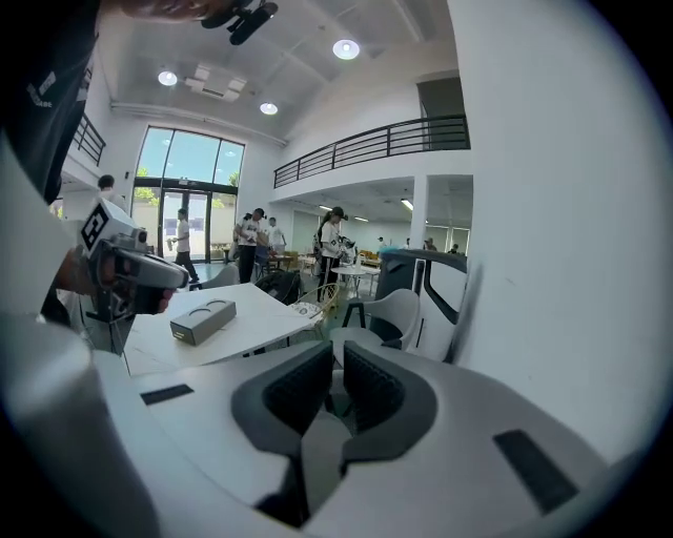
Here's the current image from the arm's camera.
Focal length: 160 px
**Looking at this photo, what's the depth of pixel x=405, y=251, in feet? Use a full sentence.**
Measured from the camera, pixel x=405, y=251 is 3.9 feet away.

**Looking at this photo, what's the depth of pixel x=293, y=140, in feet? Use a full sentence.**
Measured from the camera, pixel x=293, y=140 is 15.6 feet away.

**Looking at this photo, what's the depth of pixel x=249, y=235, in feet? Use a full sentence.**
Measured from the camera, pixel x=249, y=235 is 8.8 feet away.

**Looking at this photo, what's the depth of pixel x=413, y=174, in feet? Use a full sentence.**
Measured from the camera, pixel x=413, y=174 is 8.0 feet away.

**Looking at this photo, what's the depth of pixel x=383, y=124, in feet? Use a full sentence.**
Measured from the camera, pixel x=383, y=124 is 9.1 feet away.

